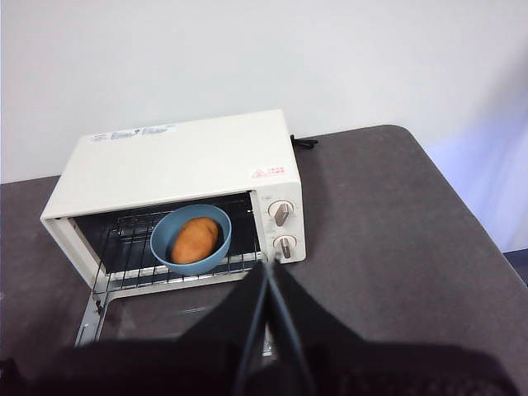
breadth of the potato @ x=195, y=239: 61 mm
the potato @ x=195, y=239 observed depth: 547 mm
